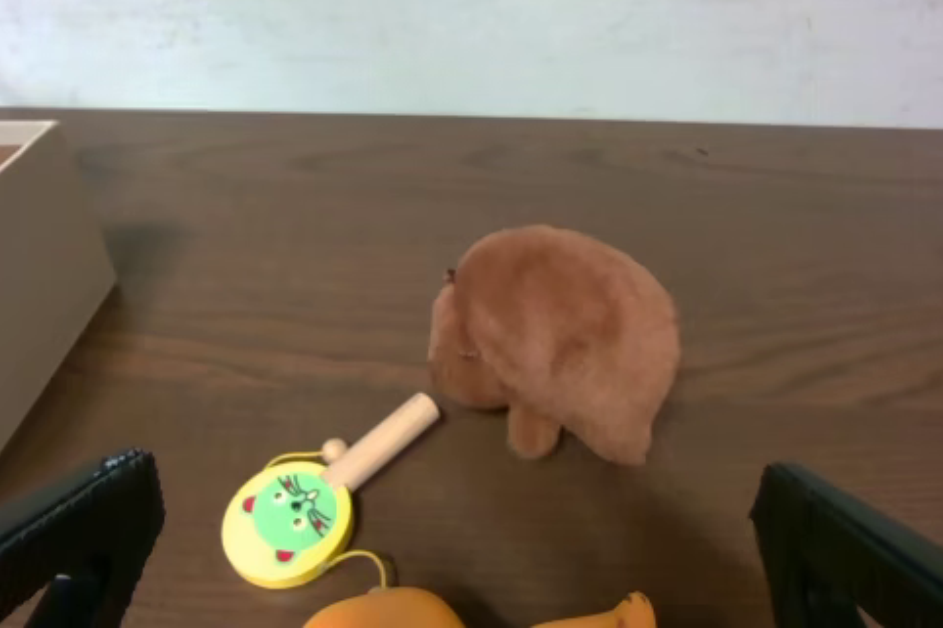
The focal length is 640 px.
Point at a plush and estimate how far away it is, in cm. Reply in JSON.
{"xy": [556, 333], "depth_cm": 24.5}
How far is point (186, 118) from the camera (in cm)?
58.4
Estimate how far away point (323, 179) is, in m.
0.488
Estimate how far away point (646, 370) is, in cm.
24.1
